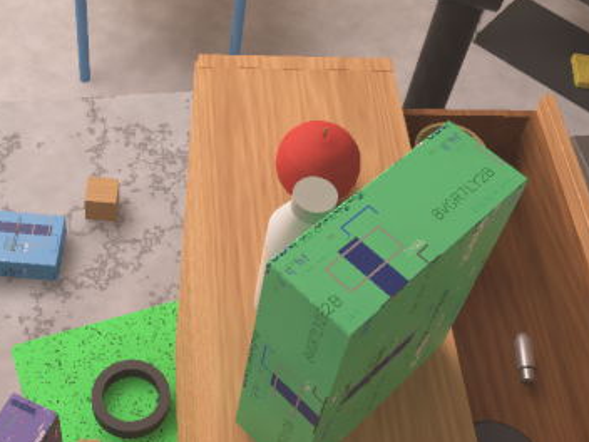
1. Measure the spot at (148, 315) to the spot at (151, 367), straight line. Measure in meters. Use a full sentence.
The spot at (148, 315) and the spot at (151, 367) sit about 0.098 metres from each other.
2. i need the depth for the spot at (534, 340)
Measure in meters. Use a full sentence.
Judging by eye, the spot at (534, 340) is 0.914 metres from the camera.
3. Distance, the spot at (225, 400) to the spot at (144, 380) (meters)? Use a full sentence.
The straight-line distance between the spot at (225, 400) and the spot at (144, 380) is 0.638 metres.
